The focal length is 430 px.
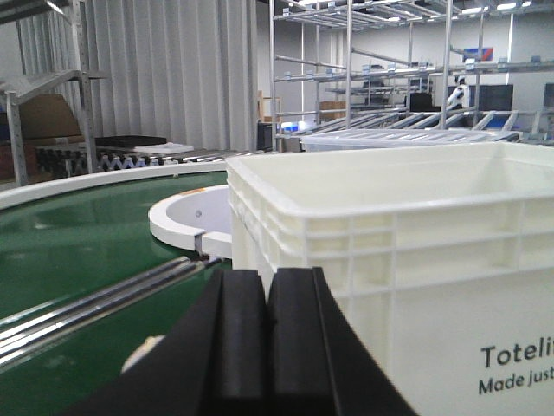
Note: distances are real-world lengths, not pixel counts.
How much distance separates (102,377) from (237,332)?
44.3 cm

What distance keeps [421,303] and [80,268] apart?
0.665 m

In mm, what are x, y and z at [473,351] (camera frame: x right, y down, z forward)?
(143, 111, 298)

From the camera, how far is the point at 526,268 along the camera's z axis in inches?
11.27

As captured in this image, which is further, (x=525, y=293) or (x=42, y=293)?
(x=42, y=293)

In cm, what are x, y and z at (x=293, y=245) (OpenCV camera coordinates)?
(1.7, 3.4, 26.6)

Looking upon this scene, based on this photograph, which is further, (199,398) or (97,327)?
(97,327)

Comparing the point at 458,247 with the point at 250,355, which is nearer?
the point at 250,355

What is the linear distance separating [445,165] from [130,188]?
1.205 m

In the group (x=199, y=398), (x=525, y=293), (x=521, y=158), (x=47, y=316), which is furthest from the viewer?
(x=47, y=316)

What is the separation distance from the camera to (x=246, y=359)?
0.086 metres

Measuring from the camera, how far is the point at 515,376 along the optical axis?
31.2 centimetres

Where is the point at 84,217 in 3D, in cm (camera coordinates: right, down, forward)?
(-48.6, 7.0, 115.2)

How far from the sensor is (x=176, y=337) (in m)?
0.088

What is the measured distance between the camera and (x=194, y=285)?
695 mm

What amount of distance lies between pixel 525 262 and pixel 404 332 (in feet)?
0.315

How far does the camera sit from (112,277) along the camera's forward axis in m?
0.735

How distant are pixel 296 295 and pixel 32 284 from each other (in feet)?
2.405

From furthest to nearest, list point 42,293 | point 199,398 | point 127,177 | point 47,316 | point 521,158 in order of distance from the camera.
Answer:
point 127,177
point 42,293
point 47,316
point 521,158
point 199,398

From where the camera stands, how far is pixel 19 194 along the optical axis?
133.1 centimetres

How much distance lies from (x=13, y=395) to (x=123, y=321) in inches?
6.35

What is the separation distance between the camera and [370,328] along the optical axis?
10.81 inches

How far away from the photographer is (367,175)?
1.767ft
